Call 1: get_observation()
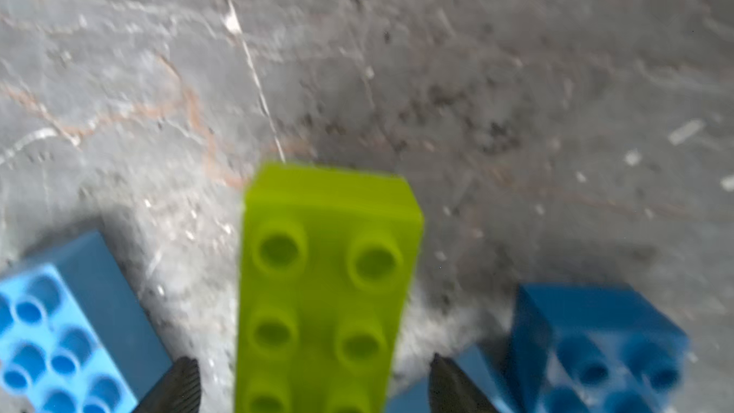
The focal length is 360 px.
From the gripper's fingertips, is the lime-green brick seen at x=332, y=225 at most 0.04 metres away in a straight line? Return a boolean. False
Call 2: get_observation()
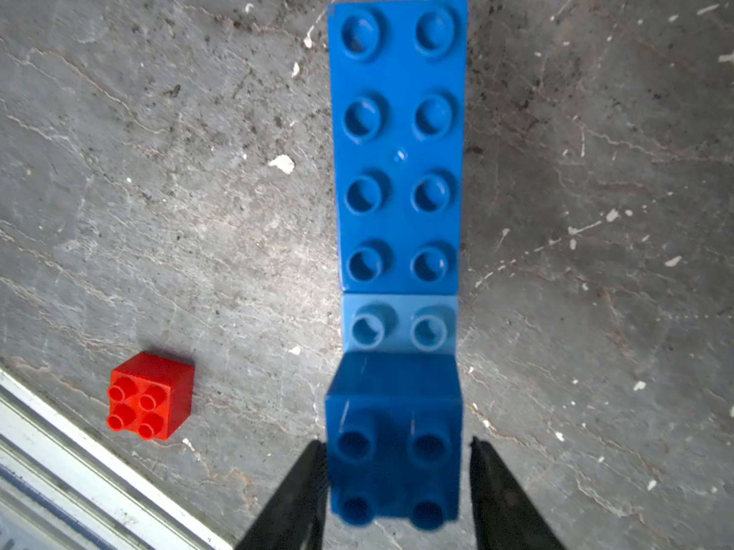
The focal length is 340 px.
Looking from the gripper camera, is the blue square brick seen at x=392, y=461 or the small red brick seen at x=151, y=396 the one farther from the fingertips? The small red brick.
